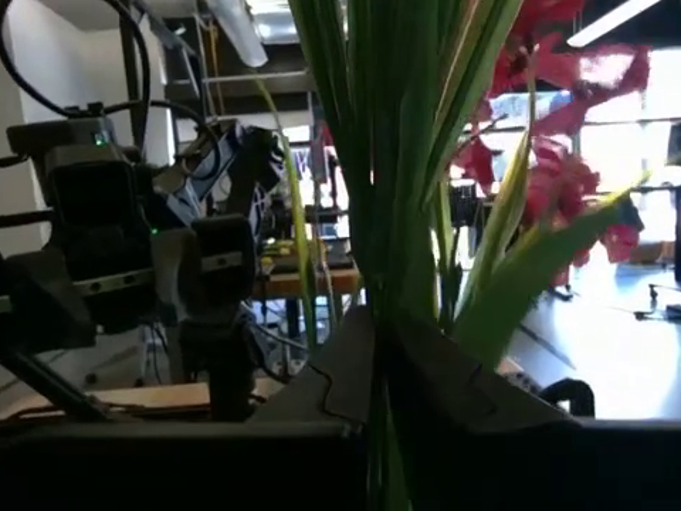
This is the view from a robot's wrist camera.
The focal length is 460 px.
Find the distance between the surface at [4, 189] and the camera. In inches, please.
The surface at [4, 189] lies at roughly 148.4in from the camera.
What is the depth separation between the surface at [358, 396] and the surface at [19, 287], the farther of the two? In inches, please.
The surface at [19, 287] is farther from the camera than the surface at [358, 396] by 7.7in.
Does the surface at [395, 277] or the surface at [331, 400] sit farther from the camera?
Seen from the camera, of the surface at [395, 277] and the surface at [331, 400] the further one is the surface at [395, 277].
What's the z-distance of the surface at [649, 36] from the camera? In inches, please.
Along the camera's viewing axis, the surface at [649, 36] is 160.7in out.
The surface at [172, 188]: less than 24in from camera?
yes
